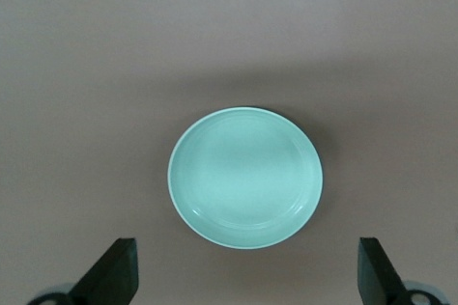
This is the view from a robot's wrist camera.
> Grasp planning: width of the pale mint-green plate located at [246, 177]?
0.197 m.
